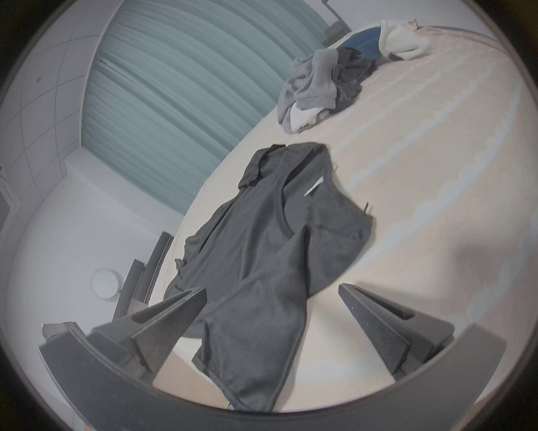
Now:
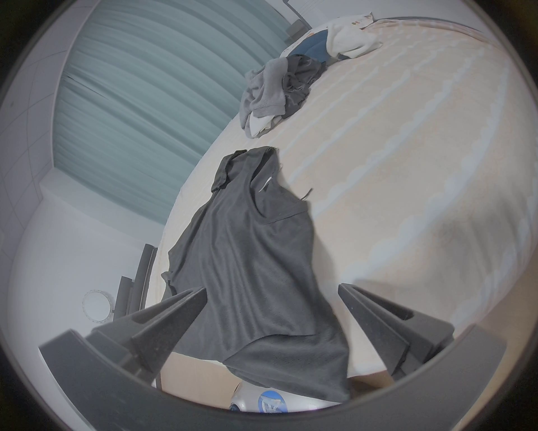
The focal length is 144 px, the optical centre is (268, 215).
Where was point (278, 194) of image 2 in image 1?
[333, 203]
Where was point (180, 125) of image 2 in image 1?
[211, 119]
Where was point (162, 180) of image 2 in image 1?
[187, 172]
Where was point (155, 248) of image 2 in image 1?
[172, 237]
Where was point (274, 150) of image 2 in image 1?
[324, 147]
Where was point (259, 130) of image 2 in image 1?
[302, 124]
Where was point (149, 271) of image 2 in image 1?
[162, 259]
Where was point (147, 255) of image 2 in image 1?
[162, 243]
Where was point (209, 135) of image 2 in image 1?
[239, 132]
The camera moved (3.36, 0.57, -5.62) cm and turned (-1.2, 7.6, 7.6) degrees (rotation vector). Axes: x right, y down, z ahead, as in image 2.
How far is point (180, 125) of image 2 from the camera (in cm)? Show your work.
Match in image 1: (211, 119)
Lens distortion: too large to triangulate
Depth by eye: about 128.2 cm
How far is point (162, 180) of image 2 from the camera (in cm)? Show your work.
Match in image 1: (187, 172)
Lens distortion: too large to triangulate
Depth by eye: about 173.0 cm
